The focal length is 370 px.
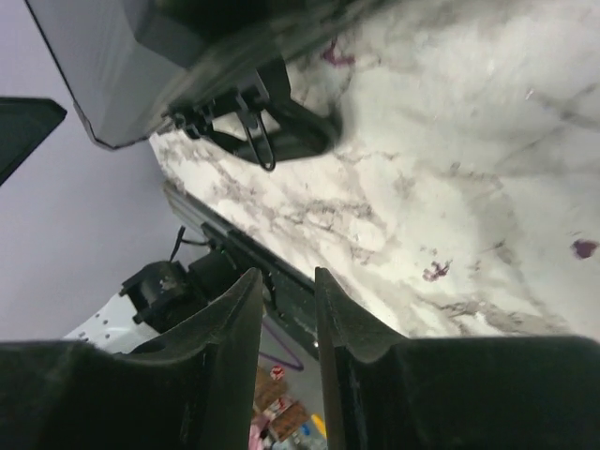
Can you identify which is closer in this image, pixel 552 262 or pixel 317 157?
pixel 552 262

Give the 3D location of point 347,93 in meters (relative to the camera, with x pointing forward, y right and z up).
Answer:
(0.203, 0.025, 0.075)

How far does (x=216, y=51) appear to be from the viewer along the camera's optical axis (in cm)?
10.7

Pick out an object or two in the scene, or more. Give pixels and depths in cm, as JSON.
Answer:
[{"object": "latch", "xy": [258, 131], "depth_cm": 25.3}]

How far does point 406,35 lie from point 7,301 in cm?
76.7

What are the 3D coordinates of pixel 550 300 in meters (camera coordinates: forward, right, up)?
(0.163, 0.112, -0.033)

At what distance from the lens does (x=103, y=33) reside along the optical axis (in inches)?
5.72

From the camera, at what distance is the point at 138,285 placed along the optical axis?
46.9cm

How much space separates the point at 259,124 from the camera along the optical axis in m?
0.24

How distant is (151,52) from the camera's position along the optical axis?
0.12 metres

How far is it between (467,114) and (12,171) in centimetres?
26.1

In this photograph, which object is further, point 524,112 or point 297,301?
point 297,301

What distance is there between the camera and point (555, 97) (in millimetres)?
125

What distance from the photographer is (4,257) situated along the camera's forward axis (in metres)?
0.61

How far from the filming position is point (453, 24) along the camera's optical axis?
0.460 ft

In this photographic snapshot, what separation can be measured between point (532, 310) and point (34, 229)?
72.7 centimetres

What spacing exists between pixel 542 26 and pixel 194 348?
0.14 metres

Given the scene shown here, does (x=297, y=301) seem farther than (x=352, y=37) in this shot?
Yes
